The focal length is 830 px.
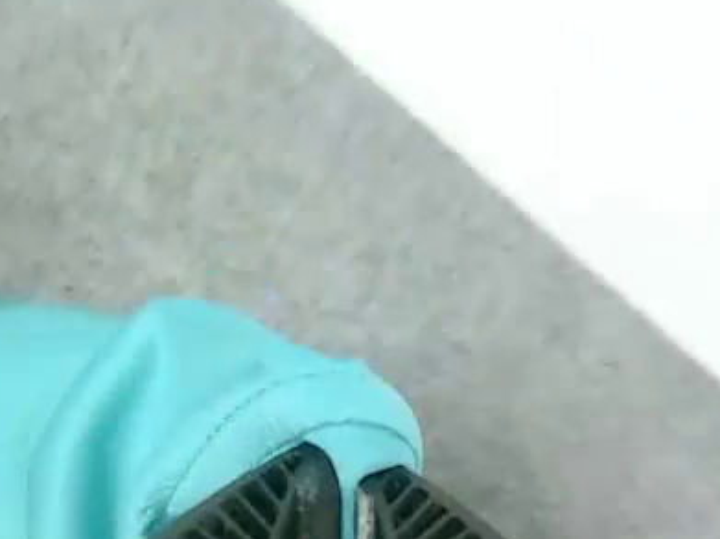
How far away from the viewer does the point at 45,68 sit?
39.3cm

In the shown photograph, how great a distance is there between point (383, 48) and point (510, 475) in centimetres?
23.4

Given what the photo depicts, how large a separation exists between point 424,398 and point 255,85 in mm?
179

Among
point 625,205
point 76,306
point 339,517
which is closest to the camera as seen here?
point 339,517

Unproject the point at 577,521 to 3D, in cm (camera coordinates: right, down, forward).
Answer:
(10.7, 12.4, 40.2)

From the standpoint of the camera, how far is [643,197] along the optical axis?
0.438 meters

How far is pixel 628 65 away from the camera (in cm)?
39.8

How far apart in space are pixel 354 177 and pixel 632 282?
0.172 metres

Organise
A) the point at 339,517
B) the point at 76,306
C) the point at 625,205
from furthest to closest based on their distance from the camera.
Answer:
the point at 625,205, the point at 76,306, the point at 339,517

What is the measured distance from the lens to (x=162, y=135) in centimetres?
40.1

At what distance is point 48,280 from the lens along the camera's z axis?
1.164 ft

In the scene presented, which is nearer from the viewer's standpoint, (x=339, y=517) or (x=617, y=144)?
(x=339, y=517)

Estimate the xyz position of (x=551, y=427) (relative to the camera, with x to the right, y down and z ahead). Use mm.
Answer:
(97, 80, 416)

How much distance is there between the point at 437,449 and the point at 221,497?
11.33 inches

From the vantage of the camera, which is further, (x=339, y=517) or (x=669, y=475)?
(x=669, y=475)

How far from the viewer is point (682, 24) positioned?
37.1 centimetres

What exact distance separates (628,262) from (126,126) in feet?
0.896

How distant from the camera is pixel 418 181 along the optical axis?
1.460 feet

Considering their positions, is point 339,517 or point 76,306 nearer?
point 339,517

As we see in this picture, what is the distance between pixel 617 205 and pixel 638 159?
0.105ft

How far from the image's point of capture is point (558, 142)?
0.446m

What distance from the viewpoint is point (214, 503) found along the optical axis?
0.110 metres

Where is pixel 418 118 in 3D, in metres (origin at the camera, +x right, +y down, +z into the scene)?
(0.032, -0.082, 0.461)
